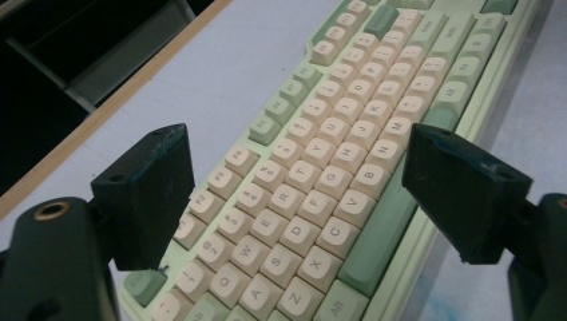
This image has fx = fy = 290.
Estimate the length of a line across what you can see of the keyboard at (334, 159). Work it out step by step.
Actual size ≈ 13.6 cm
Edges: (263, 105), (433, 234)
Apparent size = √((433 − 263)² + (234 − 105)²) = 213 px
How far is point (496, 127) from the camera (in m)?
0.184
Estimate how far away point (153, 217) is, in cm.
7.8
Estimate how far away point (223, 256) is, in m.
0.163
